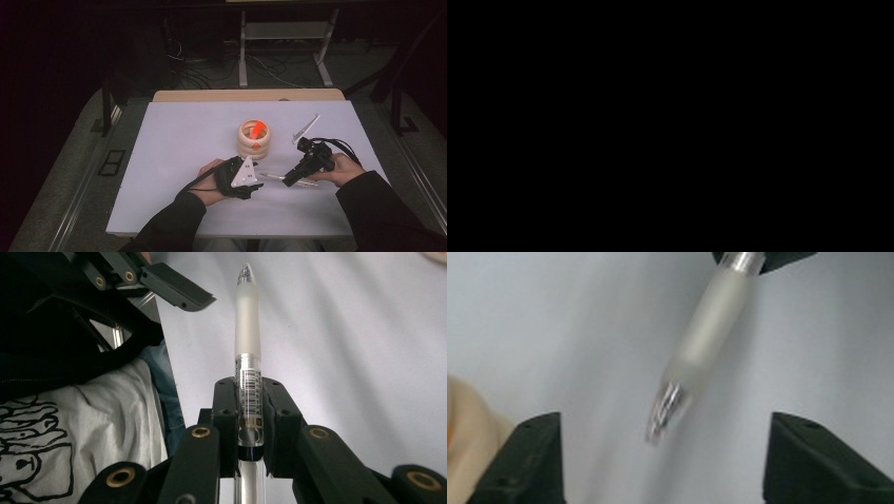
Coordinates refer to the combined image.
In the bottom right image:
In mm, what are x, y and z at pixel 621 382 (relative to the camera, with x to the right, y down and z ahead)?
(-28, 2, 242)

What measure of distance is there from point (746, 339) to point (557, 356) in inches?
4.67

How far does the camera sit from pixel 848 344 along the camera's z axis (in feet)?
0.704

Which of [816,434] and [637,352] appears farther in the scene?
[637,352]

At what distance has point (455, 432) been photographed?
16.4cm

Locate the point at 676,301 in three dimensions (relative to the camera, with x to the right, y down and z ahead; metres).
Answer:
(0.003, -0.046, 0.265)

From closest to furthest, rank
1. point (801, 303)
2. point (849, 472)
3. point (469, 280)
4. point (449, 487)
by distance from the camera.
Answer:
point (849, 472) < point (449, 487) < point (801, 303) < point (469, 280)

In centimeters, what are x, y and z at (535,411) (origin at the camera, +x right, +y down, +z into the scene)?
(-8.1, 2.0, 24.8)

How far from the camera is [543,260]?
33.6 centimetres

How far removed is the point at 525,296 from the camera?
1.041ft

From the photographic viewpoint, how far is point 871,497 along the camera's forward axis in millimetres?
72

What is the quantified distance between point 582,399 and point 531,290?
122 mm

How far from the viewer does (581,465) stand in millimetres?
217

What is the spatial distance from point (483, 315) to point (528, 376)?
3.51 inches

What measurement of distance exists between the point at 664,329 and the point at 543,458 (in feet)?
0.595

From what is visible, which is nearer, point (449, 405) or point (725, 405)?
point (449, 405)

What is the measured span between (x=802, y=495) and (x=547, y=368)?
21.0cm

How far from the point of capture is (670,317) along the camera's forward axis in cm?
25.9

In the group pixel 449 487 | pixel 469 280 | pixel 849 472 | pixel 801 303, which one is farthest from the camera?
pixel 469 280

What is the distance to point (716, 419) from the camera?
21.1 cm

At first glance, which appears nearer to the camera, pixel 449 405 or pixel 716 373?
pixel 449 405

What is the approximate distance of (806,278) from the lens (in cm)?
24.6

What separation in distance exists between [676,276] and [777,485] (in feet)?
0.667
